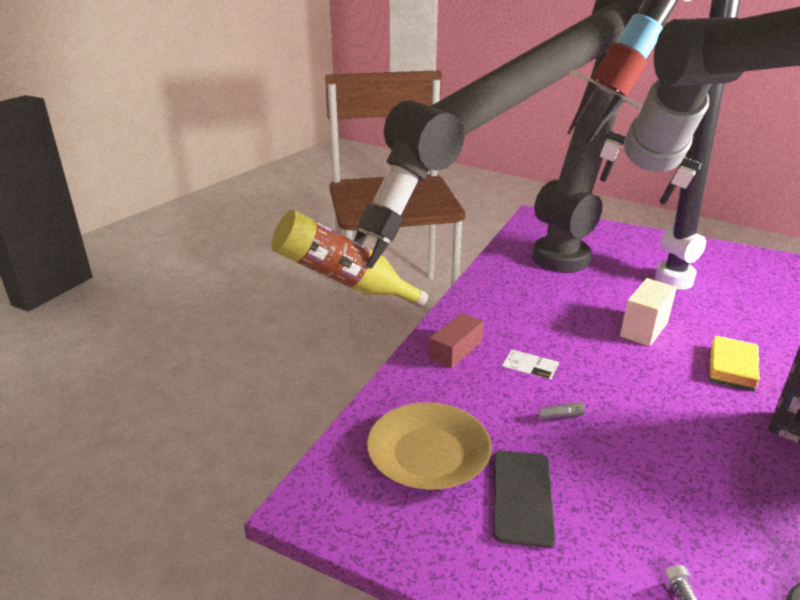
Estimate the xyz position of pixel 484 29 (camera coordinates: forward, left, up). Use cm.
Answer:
(358.2, -46.4, 148.5)

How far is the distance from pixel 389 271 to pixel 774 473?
0.658 meters

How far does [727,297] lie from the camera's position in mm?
1333

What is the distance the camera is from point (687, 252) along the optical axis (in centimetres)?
131.0

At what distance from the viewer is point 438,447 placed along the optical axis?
0.954 meters

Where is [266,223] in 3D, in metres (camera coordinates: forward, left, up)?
(3.269, 0.669, 0.383)

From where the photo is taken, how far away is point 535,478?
896 millimetres

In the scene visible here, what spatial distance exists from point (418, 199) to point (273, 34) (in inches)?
80.15

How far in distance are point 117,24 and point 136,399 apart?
6.169 ft

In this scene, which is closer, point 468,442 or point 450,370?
point 468,442

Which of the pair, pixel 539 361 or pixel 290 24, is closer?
pixel 539 361

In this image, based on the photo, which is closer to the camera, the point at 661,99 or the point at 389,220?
the point at 661,99

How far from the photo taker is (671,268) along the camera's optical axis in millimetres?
1356

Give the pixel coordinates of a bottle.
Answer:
(339,258)

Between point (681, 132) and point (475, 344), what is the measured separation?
1.664 ft

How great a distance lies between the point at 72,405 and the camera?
2.065m

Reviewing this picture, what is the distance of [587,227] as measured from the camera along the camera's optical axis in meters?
1.391

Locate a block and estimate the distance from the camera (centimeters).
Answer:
[455,340], 111.9 centimeters

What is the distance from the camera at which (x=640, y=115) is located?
2.803ft
